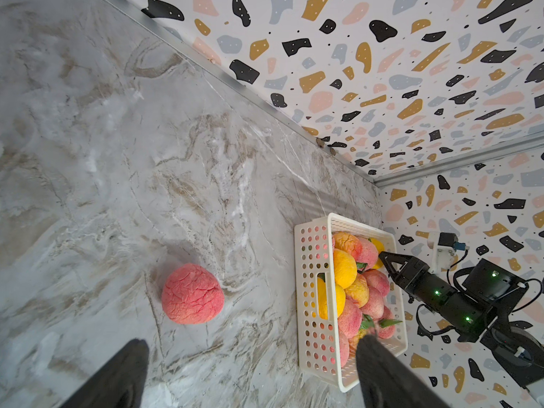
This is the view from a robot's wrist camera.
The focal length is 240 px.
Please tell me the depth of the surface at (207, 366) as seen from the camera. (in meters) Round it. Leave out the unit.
0.29
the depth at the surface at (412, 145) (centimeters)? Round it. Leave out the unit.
71
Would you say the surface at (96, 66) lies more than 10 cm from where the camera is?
yep
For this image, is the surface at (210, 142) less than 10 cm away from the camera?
nope
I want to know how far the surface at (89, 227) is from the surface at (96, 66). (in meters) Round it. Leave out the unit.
0.16
